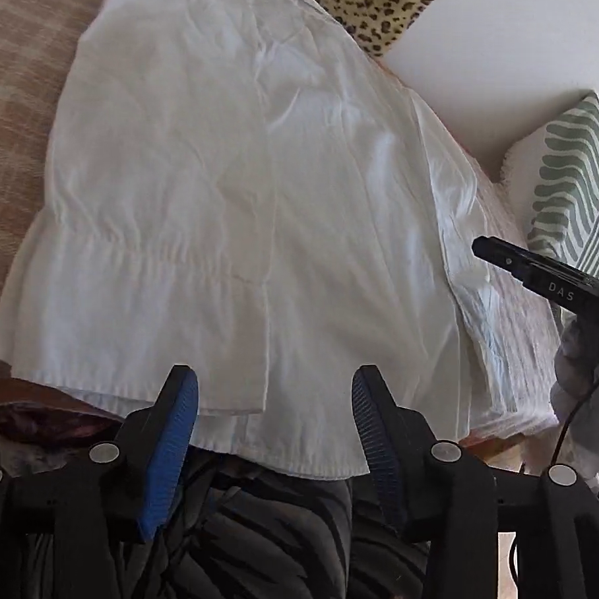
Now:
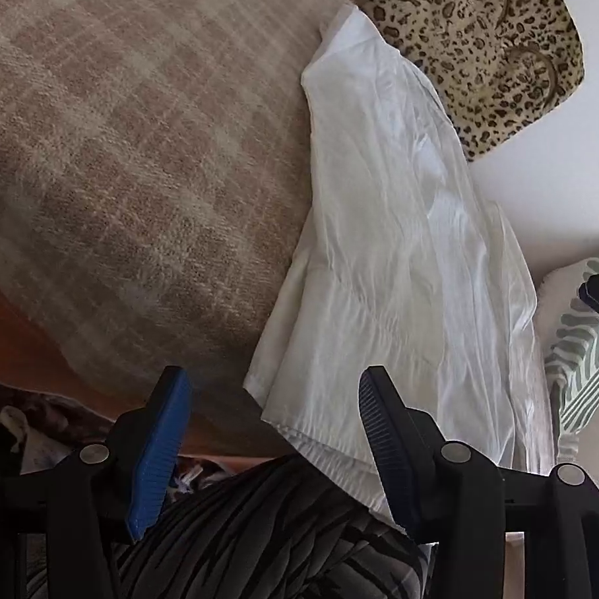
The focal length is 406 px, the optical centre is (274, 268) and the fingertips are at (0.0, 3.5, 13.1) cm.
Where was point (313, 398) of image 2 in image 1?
[55, 348]
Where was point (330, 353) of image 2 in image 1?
[70, 302]
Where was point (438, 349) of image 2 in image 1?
[261, 263]
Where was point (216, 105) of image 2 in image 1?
out of view
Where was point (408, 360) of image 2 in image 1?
[209, 284]
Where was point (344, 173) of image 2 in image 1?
[95, 120]
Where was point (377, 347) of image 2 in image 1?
[148, 281]
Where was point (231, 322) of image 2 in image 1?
out of view
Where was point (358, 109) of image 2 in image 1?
[149, 46]
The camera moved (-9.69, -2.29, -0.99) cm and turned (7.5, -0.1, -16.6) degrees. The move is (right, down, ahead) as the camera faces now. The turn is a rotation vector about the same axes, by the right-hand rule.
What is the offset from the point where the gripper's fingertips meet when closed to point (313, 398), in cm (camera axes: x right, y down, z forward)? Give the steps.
Same point in image 1: (55, 348)
Lens distortion: too large to triangulate
Depth ≈ 13.0 cm
Right of the camera = (x − centre x) × depth ÷ focal length = (313 − 274) × 13.0 ÷ 406 = 1.2 cm
Down from the camera = (y − centre y) × depth ÷ focal length = (398 − 268) × 13.0 ÷ 406 = 4.2 cm
From the fingertips = (right, down, depth) − fingertips = (1.2, 4.2, 13.0) − (0.0, 3.5, 13.1) = (1.2, 0.7, -0.1) cm
Would closing now pinch that exact spot? yes
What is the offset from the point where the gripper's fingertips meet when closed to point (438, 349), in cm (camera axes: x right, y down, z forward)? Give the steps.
Same point in image 1: (261, 263)
Lens distortion: large, but it mostly cancels out here
Without the rotation = (261, 263) rotated by (-7.5, 0.1, 16.6) degrees = (256, 312)
Shift in x = 256 − 438 = -182 px
Pixels from centre = 256 − 274 = -18 px
Depth = (focal length × move right − pixels from centre × move ahead) ÷ shift = (406 × (-9.69) − (-18) × (-0.99)) ÷ (-182) = (-3934.14 − 17.82) ÷ (-182) = -3951.96 ÷ (-182) = 21.7 cm
Right of the camera ≈ 9.5 cm
Down from the camera ≈ 4.7 cm
From the fingertips = (right, down, depth) − fingertips = (9.5, 4.7, 21.7) − (0.0, 3.5, 13.1) = (9.5, 1.2, 8.6) cm
Would closing now pinch that exact spot? no
